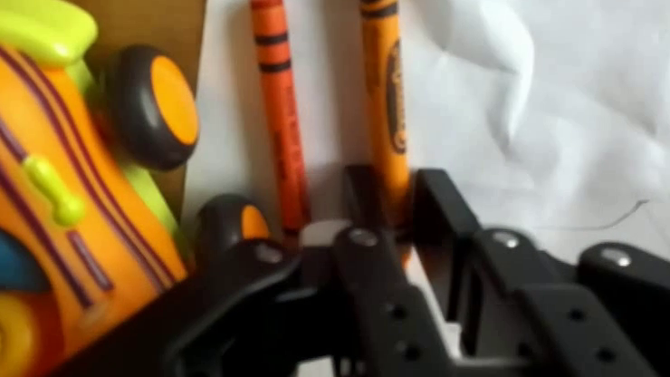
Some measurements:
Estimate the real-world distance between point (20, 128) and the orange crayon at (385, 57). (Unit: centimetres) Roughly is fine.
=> 8 centimetres.
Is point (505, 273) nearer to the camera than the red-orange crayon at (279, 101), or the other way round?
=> Point (505, 273).
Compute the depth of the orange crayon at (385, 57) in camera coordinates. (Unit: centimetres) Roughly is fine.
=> 14 centimetres.
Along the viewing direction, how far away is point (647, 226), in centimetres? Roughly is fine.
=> 17 centimetres.
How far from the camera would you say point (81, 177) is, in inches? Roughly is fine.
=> 5 inches.
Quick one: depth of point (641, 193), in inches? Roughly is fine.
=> 7 inches.
